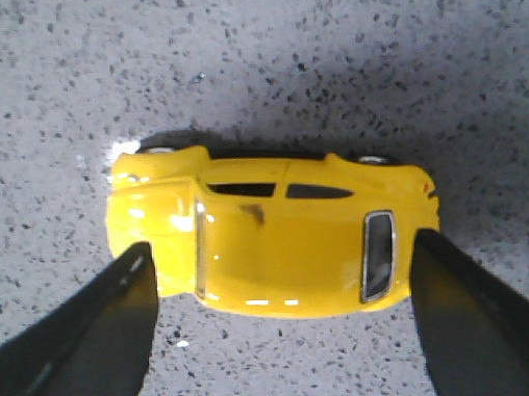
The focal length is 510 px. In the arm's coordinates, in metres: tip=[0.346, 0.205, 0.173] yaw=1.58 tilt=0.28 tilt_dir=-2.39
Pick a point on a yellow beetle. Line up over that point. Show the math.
Yellow beetle: at (283, 237)
Spot straight below the gripper: (306, 242)
Error right in the picture ≈ -0.006 m
Error up in the picture ≈ 0.001 m
Picture right, in the arm's axes = (cos(yaw), sin(yaw)) = (cos(1.58), sin(1.58)) = (-0.009, 1.000)
Picture up, in the arm's axes = (-sin(yaw), cos(yaw)) = (-1.000, -0.009)
Move = error right × picture right + error up × picture up = -0.006 × (-0.009, 1.000) + 0.001 × (-1.000, -0.009) = (-0.001, -0.006) m
New position = tip + move = (0.346, 0.205) + (-0.001, -0.006) = (0.345, 0.199) m
Distance to move = √((-0.001)² + (-0.006)²) = 0.006 m
Lined up before the move (within 0.02 m)? 0.006 < 0.02, so yes
